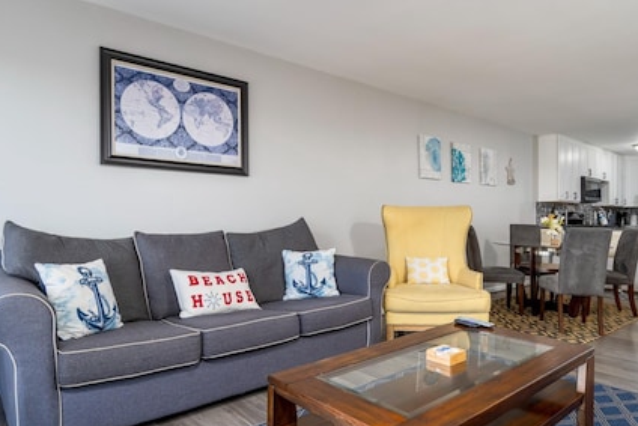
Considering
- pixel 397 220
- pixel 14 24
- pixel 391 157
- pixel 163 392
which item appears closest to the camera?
pixel 163 392

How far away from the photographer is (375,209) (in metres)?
4.49

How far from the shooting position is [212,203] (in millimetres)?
3402

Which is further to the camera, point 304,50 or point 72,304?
point 304,50

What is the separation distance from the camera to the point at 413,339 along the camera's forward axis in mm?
2031

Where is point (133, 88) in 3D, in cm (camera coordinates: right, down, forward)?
(-118, -80, 304)

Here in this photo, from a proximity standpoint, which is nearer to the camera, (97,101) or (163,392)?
(163,392)

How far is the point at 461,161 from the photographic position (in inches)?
214

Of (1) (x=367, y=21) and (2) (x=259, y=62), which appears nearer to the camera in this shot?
(1) (x=367, y=21)

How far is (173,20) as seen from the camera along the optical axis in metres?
3.13

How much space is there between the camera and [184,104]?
10.6 ft

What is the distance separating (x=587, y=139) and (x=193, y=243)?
659 centimetres

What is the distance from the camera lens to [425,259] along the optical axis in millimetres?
3776

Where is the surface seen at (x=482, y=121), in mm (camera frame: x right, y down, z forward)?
(2140, -1193, 5794)

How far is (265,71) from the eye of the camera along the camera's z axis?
372cm

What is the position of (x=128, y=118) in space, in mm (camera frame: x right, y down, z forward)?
(-1207, -603, 3024)

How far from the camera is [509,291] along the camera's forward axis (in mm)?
4901

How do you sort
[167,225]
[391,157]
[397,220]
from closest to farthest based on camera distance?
[167,225] → [397,220] → [391,157]

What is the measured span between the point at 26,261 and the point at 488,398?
7.28 ft

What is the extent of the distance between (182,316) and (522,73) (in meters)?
3.41

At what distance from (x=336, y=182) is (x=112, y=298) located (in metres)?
2.24

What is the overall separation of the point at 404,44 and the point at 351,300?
6.31 ft

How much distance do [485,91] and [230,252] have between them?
307 cm
